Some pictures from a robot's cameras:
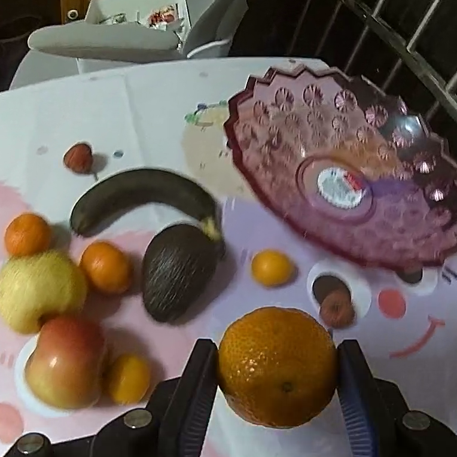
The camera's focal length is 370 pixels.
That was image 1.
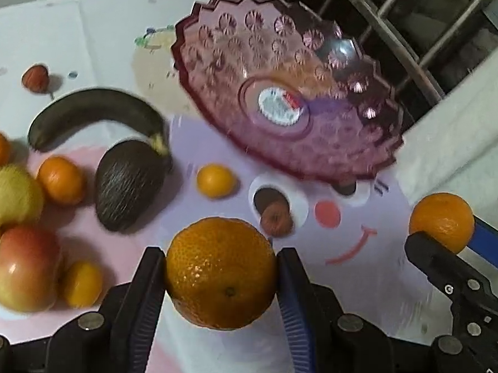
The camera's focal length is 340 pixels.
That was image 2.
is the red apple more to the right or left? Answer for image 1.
left
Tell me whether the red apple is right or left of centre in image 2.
left
